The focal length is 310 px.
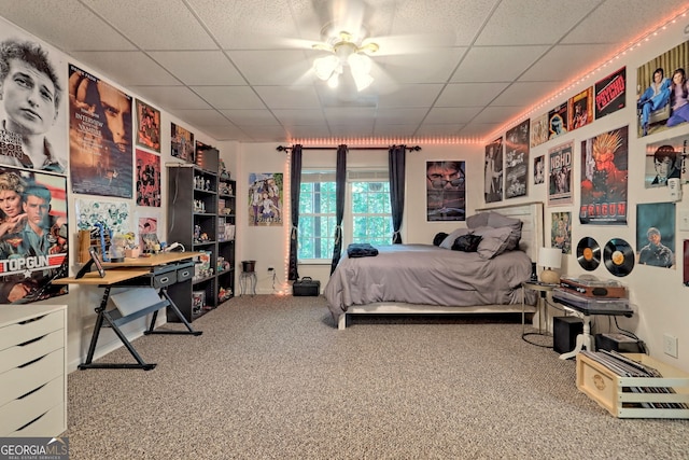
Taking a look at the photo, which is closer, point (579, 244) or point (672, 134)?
point (672, 134)

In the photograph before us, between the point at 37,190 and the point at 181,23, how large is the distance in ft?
5.01

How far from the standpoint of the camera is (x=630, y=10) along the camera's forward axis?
190 centimetres

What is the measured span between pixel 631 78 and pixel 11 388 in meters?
4.20

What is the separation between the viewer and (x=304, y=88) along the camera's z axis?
300 cm

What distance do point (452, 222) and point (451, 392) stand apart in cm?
341

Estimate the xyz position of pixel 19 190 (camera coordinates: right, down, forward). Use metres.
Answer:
(-2.16, -0.26, 2.06)

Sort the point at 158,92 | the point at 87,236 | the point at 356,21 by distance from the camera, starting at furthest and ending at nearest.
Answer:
the point at 158,92 > the point at 87,236 > the point at 356,21

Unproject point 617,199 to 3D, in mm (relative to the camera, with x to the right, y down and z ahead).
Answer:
(2133, -236, 2428)

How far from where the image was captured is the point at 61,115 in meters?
2.35

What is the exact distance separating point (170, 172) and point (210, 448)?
3.07 metres

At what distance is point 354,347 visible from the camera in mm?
2791

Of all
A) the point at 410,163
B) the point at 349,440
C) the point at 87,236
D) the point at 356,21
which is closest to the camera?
the point at 349,440

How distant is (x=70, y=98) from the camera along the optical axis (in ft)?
7.95

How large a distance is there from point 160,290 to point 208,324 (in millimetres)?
623

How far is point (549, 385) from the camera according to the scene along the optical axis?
2.12m

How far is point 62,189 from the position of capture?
2.36 meters

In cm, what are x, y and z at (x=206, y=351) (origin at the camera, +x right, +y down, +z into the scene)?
(-121, 106, 271)

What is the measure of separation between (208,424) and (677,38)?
368cm

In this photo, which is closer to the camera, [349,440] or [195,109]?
[349,440]

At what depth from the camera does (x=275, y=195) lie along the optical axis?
16.6 ft

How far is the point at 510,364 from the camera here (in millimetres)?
2441
